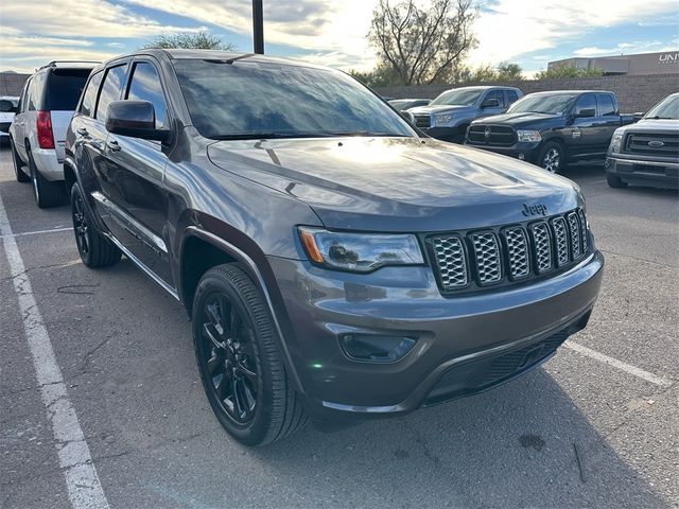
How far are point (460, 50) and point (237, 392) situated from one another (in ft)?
131

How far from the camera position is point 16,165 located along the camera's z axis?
10.5m

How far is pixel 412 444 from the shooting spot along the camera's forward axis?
8.66 feet

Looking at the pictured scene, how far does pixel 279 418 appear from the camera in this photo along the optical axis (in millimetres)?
2303

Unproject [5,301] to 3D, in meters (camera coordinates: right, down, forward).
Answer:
(-2.71, 0.38, 4.40)

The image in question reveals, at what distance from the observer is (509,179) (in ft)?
8.53

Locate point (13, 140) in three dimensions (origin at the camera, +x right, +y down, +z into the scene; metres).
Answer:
(-6.00, -2.10, 9.95)

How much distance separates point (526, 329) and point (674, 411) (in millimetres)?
1321

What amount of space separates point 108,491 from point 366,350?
1.29m

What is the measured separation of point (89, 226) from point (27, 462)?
2.85 m

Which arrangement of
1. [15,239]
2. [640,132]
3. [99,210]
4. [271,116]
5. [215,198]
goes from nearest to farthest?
[215,198]
[271,116]
[99,210]
[15,239]
[640,132]

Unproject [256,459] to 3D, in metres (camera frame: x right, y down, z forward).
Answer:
(-0.39, 0.95, 2.51)

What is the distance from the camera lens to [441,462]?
251cm

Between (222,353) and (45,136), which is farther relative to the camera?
(45,136)

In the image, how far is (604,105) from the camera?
460 inches

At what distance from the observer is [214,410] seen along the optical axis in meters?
2.74

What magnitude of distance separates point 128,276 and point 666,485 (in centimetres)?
436

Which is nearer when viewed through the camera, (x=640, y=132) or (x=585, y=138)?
(x=640, y=132)

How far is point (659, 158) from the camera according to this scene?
897 cm

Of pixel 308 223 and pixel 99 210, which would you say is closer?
pixel 308 223

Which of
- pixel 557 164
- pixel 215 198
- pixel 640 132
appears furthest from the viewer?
pixel 557 164

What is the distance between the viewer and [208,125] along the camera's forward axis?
9.82ft

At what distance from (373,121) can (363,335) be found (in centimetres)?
208
